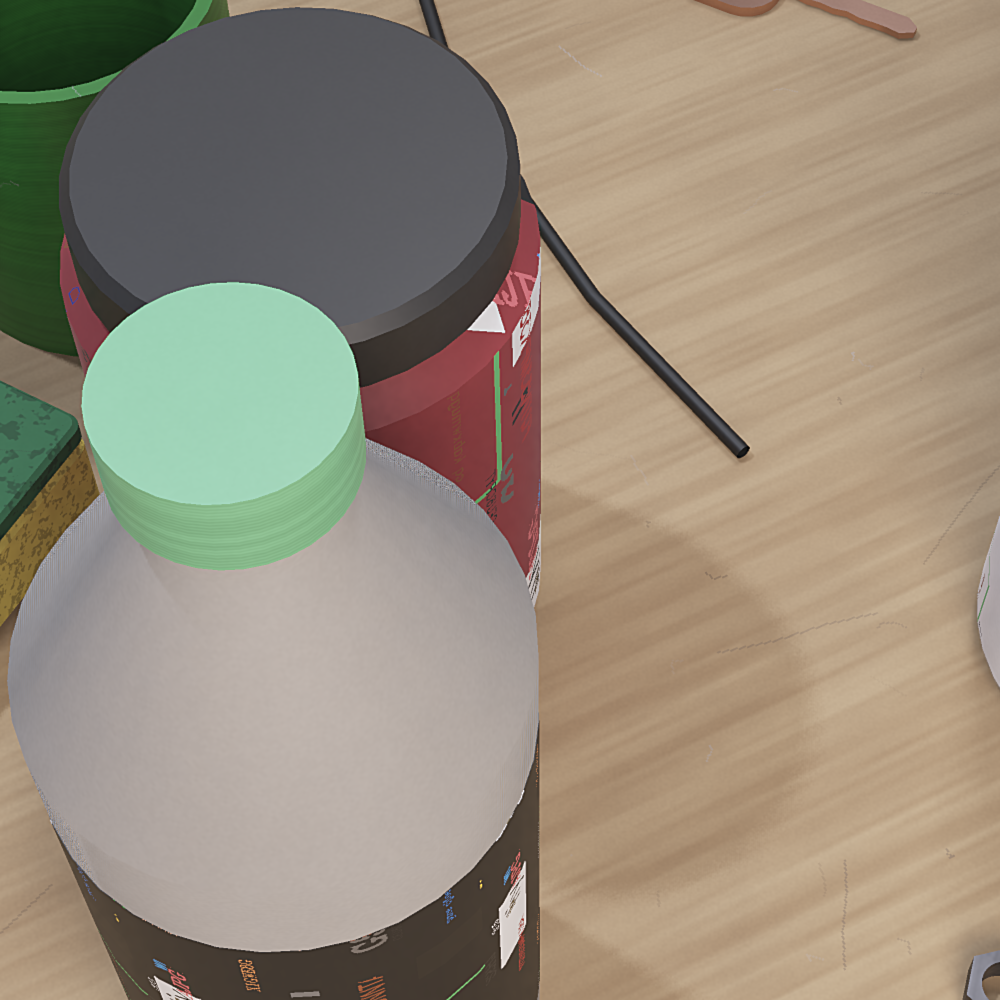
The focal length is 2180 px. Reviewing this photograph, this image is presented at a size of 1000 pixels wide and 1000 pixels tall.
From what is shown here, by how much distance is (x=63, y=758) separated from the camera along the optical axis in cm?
26.8

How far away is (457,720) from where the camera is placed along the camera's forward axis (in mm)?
266

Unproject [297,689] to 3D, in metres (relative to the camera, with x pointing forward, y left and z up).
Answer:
(0.252, 0.023, -0.022)

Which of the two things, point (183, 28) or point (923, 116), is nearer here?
point (183, 28)

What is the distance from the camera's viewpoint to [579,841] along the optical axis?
40.7 centimetres

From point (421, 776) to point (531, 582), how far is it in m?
0.155

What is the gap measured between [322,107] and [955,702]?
0.173m

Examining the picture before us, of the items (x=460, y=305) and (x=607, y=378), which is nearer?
(x=460, y=305)

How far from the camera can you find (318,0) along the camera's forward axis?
20.94 inches

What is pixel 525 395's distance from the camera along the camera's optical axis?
0.363m

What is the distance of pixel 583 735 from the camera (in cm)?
41.9

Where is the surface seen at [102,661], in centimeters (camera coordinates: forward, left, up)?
(25.8, 4.7, -1.9)

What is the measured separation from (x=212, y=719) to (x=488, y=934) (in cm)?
7.3

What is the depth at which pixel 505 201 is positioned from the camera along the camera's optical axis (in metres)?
0.332

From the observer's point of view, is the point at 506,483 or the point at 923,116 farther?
the point at 923,116

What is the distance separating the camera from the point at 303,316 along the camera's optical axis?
0.242 meters

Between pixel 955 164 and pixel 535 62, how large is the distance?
10.2 centimetres

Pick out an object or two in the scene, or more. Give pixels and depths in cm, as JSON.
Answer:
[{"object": "bottle", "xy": [281, 681], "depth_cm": 25.1}]
